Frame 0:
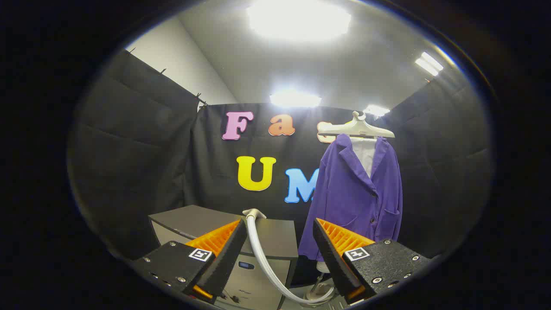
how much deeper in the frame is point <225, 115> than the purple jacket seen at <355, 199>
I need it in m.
About 0.744 metres.
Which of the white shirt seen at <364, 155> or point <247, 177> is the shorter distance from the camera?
The white shirt seen at <364, 155>, it seems.
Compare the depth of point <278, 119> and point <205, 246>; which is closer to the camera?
Going with point <205, 246>.
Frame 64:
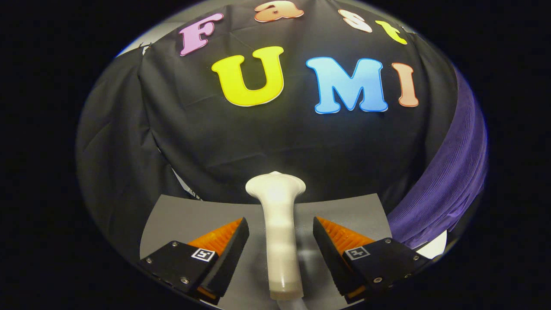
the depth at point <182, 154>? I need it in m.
Maybe 0.626 metres.
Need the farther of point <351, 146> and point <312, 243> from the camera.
Point <351, 146>.
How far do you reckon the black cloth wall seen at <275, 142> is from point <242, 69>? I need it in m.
My estimate is 0.399 metres.
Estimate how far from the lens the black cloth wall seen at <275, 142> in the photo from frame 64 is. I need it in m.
Somewhere near 0.623 metres.
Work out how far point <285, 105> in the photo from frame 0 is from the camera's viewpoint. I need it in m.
About 1.214 metres from the camera.
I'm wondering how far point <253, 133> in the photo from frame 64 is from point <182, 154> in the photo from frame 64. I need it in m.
They're about 0.412 metres apart.
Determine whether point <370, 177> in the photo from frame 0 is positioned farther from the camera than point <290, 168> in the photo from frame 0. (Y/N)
N.
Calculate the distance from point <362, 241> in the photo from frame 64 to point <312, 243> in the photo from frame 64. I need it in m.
My estimate is 0.098 metres.
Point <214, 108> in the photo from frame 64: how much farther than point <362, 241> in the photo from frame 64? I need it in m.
My estimate is 0.448 metres.
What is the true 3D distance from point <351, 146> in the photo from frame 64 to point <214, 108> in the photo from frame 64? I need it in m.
Somewhere around 0.644 metres.
